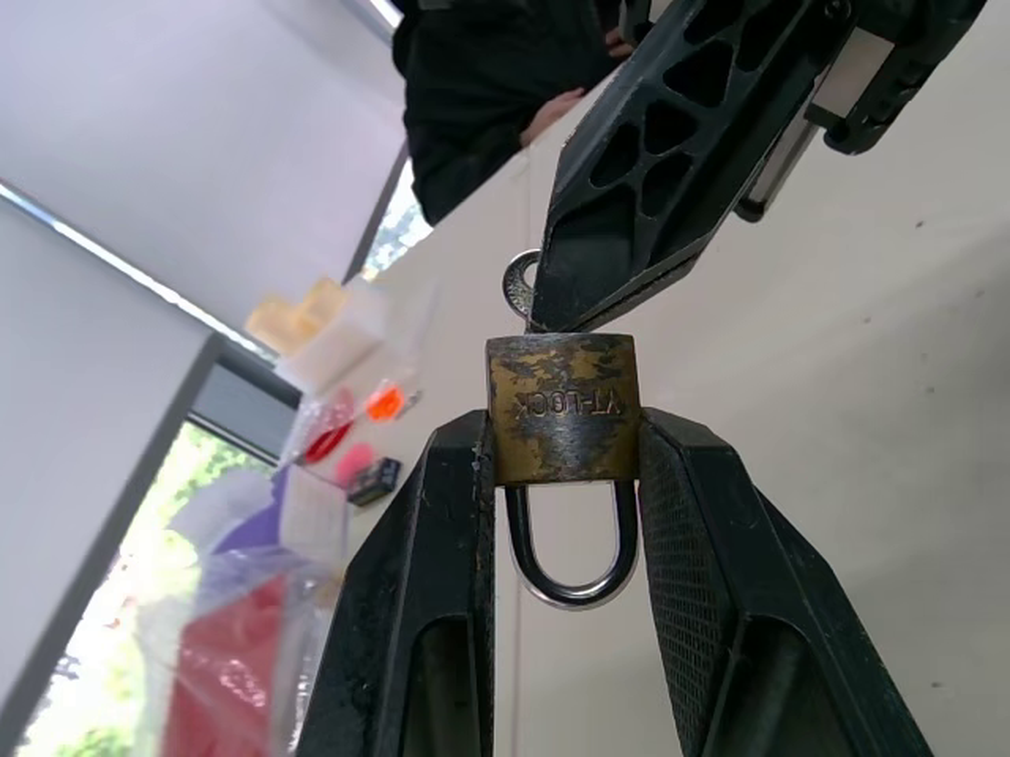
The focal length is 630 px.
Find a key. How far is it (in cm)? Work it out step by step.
Location: (521, 286)
Opposite edges: (514, 311), (522, 253)
Apparent span = sqrt((522 - 514)^2 + (311 - 253)^2) = 59 px
Physical span: about 1.1 cm
Depth = focal length * physical span / apparent span = 630 * 1.1 / 59 = 11.7 cm
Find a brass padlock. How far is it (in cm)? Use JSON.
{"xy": [564, 406], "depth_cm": 10.0}
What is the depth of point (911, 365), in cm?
23.4
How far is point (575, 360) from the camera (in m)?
0.10
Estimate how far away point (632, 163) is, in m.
0.10
